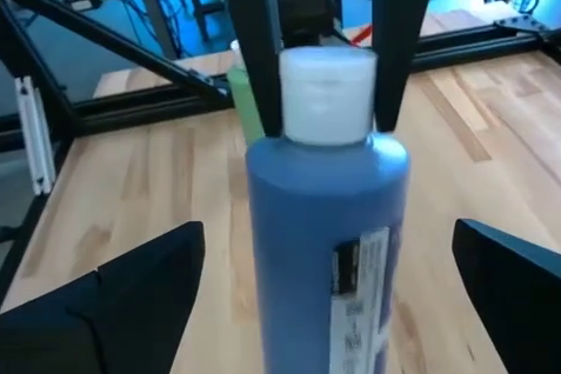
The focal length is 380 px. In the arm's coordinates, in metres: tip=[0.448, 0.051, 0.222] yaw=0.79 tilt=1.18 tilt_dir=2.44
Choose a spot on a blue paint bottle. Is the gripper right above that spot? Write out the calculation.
Blue paint bottle: pixel (326, 172)
Going straight down, the gripper lands at: (339, 238)
Gap right in the picture: about -0.001 m
Gap up in the picture: about 0.005 m
Picture right, in the arm's axes = (cos(yaw), sin(yaw)) = (cos(0.79), sin(0.79)) = (0.704, 0.710)
Picture up, in the arm's axes = (-sin(yaw), cos(yaw)) = (-0.710, 0.704)
Move = gap right * picture right + gap up * picture up = -0.001 * (0.704, 0.710) + 0.005 * (-0.710, 0.704) = (-0.004, 0.003) m
Target = tip + move = (0.448, 0.051) + (-0.004, 0.003) = (0.444, 0.054) m
Length of the move = sqrt((-0.004)^2 + 0.003^2) = 0.005 m
Lined up (within 0.02 m)? 0.005 < 0.02, so yes
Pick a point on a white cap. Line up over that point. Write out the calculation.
White cap: pixel (326, 73)
Going straight down, the gripper lands at: (339, 238)
Gap right in the picture: about 0.002 m
Gap up in the picture: about 0.018 m
Picture right, in the arm's axes = (cos(yaw), sin(yaw)) = (cos(0.79), sin(0.79)) = (0.704, 0.710)
Picture up, in the arm's axes = (-sin(yaw), cos(yaw)) = (-0.710, 0.704)
Move = gap right * picture right + gap up * picture up = 0.002 * (0.704, 0.710) + 0.018 * (-0.710, 0.704) = (-0.011, 0.014) m
Target = tip + move = (0.448, 0.051) + (-0.011, 0.014) = (0.437, 0.065) m
Length of the move = sqrt((-0.011)^2 + 0.014^2) = 0.018 m
Lined up to begin with (within 0.02 m)? 0.018 < 0.02, so yes
